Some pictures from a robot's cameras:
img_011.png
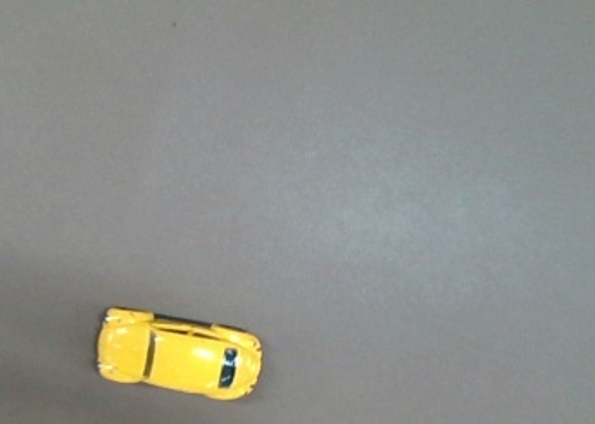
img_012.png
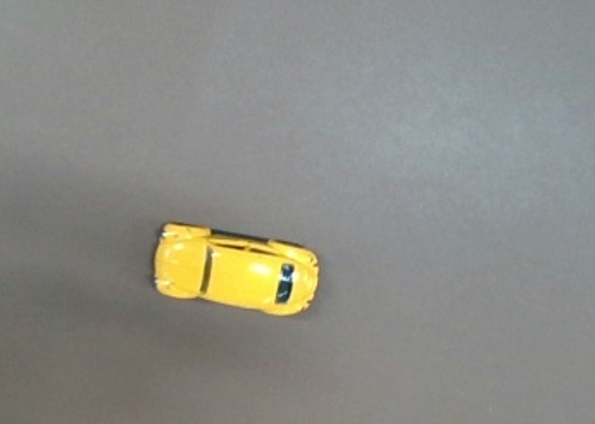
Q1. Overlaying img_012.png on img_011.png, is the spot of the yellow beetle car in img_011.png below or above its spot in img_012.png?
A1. Below.

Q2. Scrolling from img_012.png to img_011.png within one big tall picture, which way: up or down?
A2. Up.

